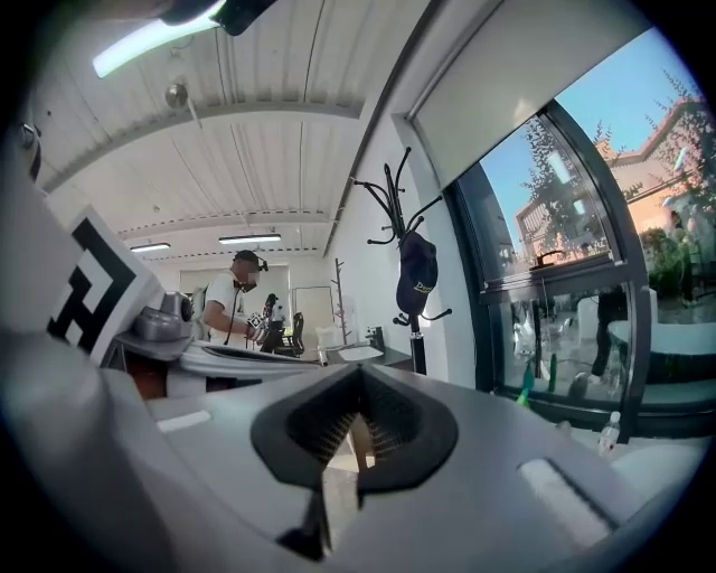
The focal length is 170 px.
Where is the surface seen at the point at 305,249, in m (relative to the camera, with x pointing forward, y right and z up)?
(4.221, -1.415, 0.910)

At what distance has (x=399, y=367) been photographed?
3.088ft

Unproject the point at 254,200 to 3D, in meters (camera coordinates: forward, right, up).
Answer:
(2.161, -1.605, 1.261)

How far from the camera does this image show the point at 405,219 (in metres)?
0.99

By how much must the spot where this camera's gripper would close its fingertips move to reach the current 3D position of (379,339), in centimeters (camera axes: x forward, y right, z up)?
(124.5, 16.8, -40.9)

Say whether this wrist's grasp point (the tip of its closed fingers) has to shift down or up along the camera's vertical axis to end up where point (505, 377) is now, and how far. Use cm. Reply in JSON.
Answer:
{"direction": "down", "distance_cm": 47.7}

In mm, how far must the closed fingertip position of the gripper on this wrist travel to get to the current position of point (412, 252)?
463

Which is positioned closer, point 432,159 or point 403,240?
point 403,240

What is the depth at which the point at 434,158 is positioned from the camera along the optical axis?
90.6 cm

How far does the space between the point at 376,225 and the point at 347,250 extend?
1008 millimetres

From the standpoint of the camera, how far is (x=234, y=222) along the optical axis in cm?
236.0

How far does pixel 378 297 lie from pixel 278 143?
1883mm

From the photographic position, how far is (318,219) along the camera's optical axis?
2784 mm

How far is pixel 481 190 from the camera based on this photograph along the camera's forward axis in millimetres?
742

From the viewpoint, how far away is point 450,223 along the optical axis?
89.4 centimetres

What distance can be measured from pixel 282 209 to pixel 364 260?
6.107 feet

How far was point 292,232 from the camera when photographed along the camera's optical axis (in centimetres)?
331.4

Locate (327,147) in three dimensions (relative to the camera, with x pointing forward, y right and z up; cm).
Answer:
(152.3, -36.1, 149.0)

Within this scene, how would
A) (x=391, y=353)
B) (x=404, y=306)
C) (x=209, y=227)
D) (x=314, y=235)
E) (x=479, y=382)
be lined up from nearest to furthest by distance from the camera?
(x=404, y=306), (x=479, y=382), (x=391, y=353), (x=209, y=227), (x=314, y=235)

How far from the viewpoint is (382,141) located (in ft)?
3.86

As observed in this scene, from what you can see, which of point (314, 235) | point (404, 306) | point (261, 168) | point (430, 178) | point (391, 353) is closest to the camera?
point (404, 306)

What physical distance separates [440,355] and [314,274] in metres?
3.73

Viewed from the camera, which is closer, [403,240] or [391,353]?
[403,240]

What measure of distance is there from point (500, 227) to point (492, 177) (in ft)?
0.91

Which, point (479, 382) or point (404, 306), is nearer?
point (404, 306)

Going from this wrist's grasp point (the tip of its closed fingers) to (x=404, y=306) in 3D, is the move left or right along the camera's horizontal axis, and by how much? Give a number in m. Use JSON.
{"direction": "right", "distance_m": 0.155}

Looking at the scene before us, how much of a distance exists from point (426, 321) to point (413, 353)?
13.30 inches
